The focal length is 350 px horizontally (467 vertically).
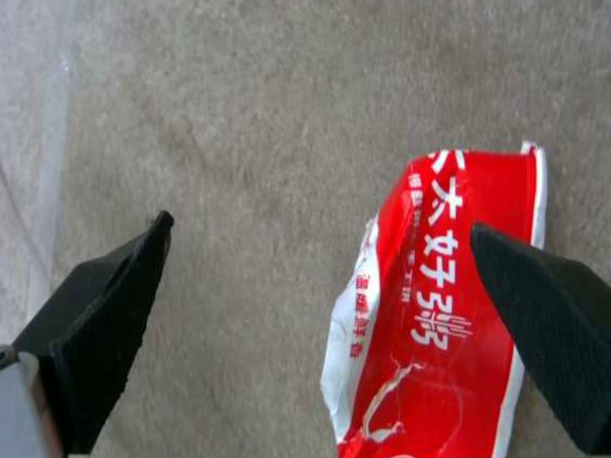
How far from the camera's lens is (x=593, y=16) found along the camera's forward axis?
0.17 meters

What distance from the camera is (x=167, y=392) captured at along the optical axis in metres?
0.34

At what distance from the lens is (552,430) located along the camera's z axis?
189mm

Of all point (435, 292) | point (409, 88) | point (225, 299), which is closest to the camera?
point (435, 292)

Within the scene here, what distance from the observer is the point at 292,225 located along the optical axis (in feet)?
0.88

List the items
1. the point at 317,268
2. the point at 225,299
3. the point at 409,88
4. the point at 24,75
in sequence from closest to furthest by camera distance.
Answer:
1. the point at 409,88
2. the point at 317,268
3. the point at 225,299
4. the point at 24,75

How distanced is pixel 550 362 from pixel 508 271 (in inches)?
0.87

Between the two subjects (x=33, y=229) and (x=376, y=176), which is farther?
(x=33, y=229)

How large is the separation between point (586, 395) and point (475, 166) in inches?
4.38

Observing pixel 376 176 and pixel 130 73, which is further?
pixel 130 73

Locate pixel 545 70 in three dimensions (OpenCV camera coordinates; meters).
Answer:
(0.124, -0.061, 0.185)

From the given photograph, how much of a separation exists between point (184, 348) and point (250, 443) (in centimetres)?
9.1

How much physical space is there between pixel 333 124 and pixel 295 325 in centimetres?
11.5

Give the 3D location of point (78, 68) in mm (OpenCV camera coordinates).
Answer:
(-246, -131, 380)

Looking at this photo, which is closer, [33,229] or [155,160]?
[155,160]

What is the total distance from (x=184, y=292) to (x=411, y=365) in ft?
0.71

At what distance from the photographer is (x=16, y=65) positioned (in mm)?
432

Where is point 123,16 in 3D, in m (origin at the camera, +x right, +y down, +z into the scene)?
(-0.176, -0.155, 0.342)

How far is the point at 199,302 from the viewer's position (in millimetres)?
317

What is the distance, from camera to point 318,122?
0.25 meters

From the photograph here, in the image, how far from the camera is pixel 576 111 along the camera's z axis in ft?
0.59

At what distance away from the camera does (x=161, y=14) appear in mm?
319

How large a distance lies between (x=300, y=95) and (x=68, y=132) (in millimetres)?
299
